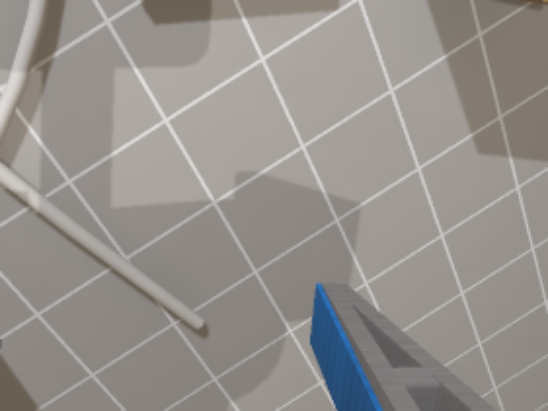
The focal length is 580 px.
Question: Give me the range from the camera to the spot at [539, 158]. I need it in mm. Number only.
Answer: 282

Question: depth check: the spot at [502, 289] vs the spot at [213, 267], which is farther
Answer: spot at [502, 289]

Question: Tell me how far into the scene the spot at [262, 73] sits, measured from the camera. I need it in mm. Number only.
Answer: 204

